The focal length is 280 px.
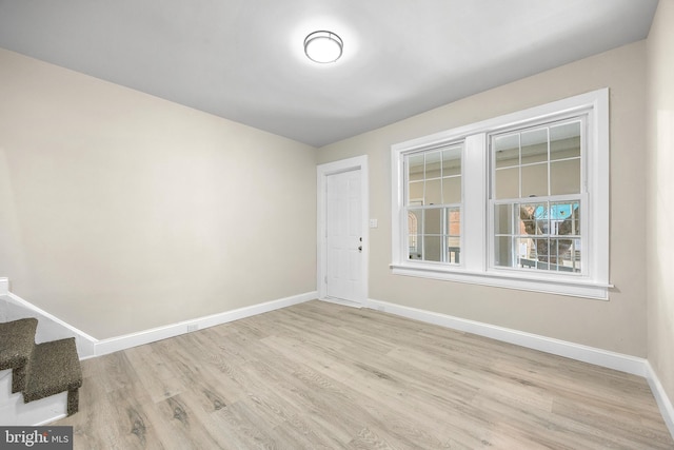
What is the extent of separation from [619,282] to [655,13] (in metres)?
1.94

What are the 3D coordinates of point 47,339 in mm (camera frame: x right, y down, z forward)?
(-2440, 969, 2326)

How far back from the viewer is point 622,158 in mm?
2215

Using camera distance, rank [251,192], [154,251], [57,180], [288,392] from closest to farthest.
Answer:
[288,392], [57,180], [154,251], [251,192]

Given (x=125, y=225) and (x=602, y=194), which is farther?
(x=125, y=225)

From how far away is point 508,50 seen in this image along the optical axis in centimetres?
224

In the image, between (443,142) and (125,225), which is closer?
(125,225)

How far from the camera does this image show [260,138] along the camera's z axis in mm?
3955

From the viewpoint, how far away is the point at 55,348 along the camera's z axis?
7.23ft

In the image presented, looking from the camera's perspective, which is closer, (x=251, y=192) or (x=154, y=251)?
(x=154, y=251)

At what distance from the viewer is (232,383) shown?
2117 millimetres

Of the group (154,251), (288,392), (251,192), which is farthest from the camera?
(251,192)

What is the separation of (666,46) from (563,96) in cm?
79

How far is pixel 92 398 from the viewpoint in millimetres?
1912

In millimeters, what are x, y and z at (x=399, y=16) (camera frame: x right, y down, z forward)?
(429, -1429, 1889)

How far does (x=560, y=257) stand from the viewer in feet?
8.81

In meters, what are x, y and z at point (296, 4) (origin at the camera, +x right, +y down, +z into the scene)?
(-0.26, -1.42, 1.78)

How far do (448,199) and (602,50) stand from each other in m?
1.78

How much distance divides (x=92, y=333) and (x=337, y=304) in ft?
9.51

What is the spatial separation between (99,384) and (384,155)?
12.3ft

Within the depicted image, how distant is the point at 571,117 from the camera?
252cm

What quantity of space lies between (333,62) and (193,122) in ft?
6.17

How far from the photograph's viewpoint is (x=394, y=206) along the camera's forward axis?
376 centimetres
